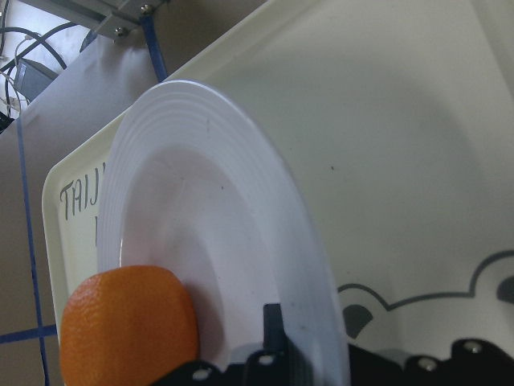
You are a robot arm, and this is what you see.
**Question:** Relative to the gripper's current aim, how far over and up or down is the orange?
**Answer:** left 77 millimeters, down 14 millimeters

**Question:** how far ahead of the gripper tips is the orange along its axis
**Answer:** approximately 26 millimeters

